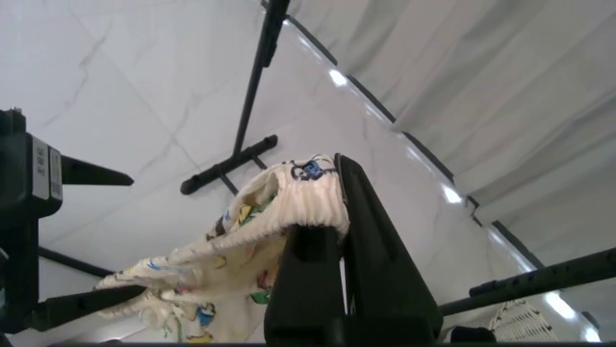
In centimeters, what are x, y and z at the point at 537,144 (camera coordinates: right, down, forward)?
(85.9, -11.2, 113.7)

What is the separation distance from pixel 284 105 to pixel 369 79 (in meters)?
0.47

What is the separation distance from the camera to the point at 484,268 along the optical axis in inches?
50.13

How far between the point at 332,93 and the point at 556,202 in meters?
1.02

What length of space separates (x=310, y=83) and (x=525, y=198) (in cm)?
101.5

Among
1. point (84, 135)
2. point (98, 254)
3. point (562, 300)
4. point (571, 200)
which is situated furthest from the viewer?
point (562, 300)

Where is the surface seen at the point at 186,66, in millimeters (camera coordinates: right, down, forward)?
(-488, -443, 1268)

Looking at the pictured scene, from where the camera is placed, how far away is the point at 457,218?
135.8 centimetres

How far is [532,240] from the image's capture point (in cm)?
132.3

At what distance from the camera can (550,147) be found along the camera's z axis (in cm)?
110.8

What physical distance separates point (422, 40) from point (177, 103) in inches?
39.94

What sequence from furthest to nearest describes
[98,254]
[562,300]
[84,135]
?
[562,300]
[84,135]
[98,254]

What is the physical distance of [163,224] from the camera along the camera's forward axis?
92.6 centimetres

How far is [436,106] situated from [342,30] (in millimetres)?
572

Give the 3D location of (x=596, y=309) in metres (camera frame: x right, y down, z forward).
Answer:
(1.191, 0.555, 1.258)

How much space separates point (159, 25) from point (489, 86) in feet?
4.52

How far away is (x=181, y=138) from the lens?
109.8 cm

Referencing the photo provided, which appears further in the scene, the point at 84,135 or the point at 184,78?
the point at 184,78

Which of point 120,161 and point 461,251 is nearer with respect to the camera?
point 120,161

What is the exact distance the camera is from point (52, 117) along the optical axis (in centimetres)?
96.4

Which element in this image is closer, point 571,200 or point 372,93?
point 571,200

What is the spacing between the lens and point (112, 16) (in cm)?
125.7

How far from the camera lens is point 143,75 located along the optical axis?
1.17 m
